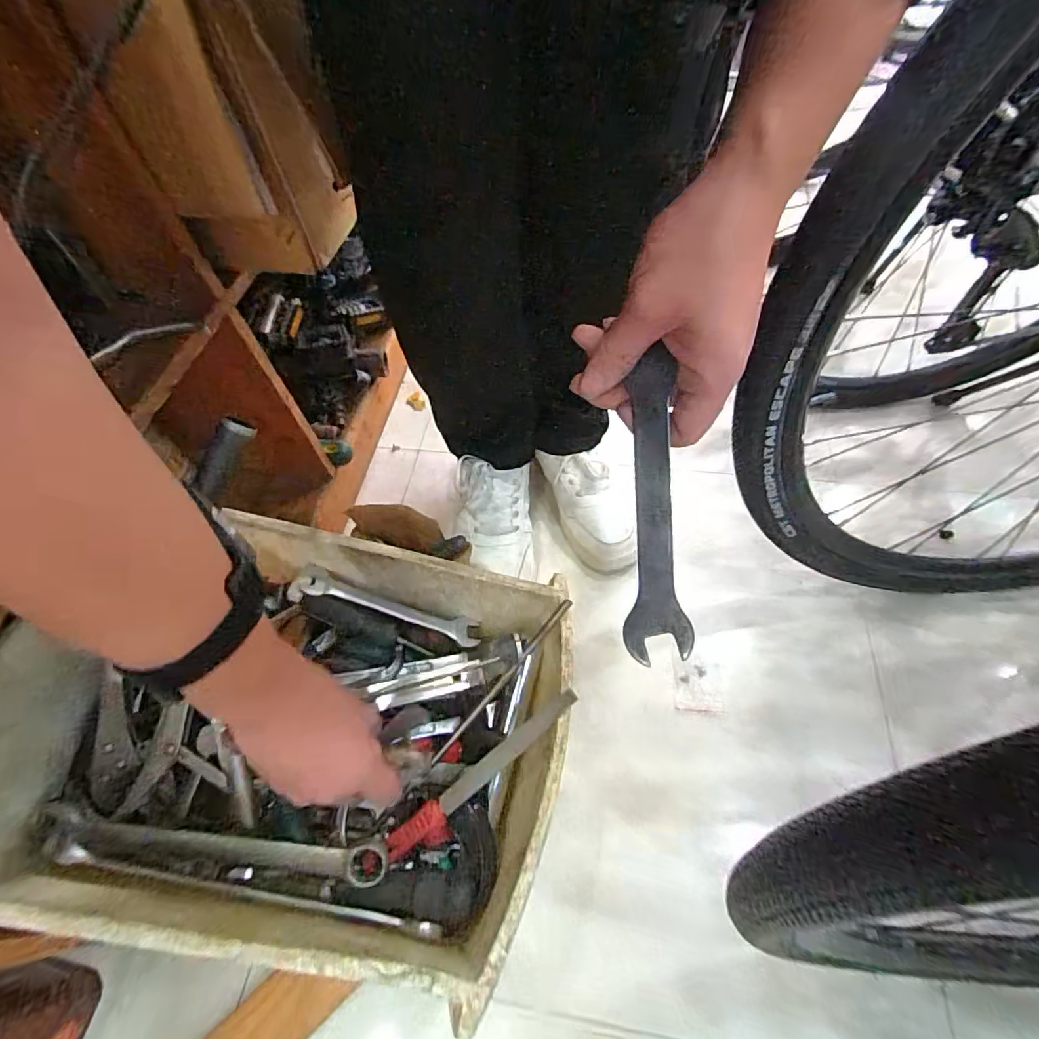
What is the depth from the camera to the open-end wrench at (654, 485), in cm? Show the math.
Edges: (648, 349), (648, 666)
True size across the line of sight ≈ 18.1 cm
Apparent size = 666 - 349 = 317 px
Focal length ≈ 510 px
Depth = focal length * true size / apparent size = 510 * 18.1 / 317 = 29.1 cm
